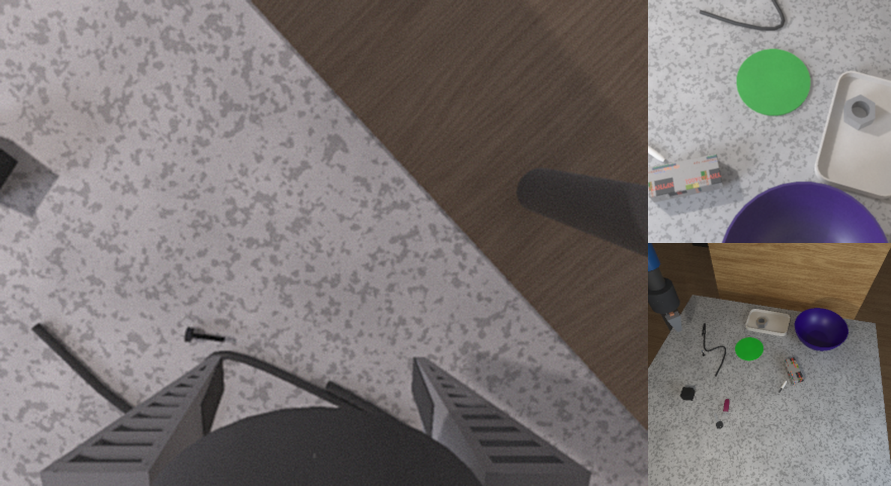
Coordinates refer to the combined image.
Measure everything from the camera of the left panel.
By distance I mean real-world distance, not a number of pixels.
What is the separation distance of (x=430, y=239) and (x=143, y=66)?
19.1cm

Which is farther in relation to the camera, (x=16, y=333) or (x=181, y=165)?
(x=16, y=333)

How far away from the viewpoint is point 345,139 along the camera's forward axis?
0.254 m

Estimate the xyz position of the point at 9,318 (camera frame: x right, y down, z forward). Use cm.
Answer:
(-20.1, 4.8, 28.5)

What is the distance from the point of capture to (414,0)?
835 millimetres

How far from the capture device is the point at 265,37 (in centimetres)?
24.2

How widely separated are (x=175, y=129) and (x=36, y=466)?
0.839 ft

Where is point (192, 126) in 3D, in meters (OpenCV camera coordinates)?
(-0.074, -0.067, 0.254)

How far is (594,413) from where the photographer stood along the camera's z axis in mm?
293

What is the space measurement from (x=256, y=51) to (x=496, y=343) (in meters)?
0.226

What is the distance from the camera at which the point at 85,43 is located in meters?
0.244

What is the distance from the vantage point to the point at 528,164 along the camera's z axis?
0.903 meters

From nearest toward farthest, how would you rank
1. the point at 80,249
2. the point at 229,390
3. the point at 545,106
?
1. the point at 80,249
2. the point at 229,390
3. the point at 545,106

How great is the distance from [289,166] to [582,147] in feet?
2.771

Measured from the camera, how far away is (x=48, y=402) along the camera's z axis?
0.299 m

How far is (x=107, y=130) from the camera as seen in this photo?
255 millimetres

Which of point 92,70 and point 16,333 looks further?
point 16,333
